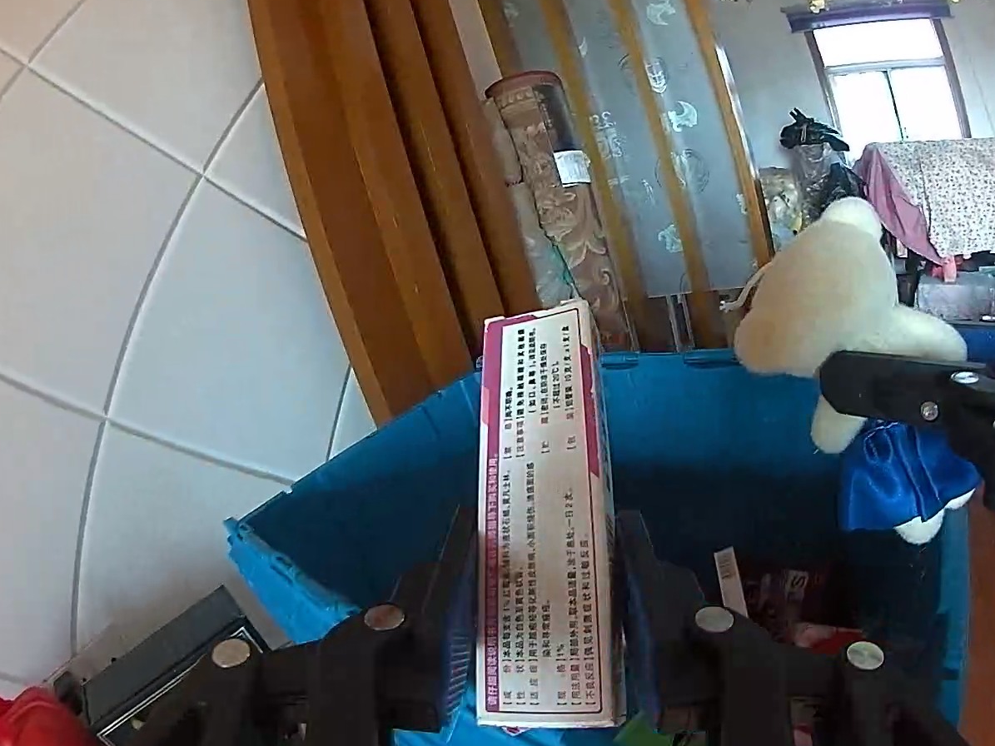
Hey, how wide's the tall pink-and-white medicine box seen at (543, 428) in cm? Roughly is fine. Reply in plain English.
About 3 centimeters, judging by the image.
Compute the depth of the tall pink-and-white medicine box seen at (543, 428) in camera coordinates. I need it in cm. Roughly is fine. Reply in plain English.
Estimated at 11 centimeters.
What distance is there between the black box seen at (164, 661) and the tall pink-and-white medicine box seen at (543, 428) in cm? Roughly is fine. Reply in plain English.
The distance is about 61 centimeters.
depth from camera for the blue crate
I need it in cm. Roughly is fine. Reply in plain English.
Its depth is about 50 centimeters.
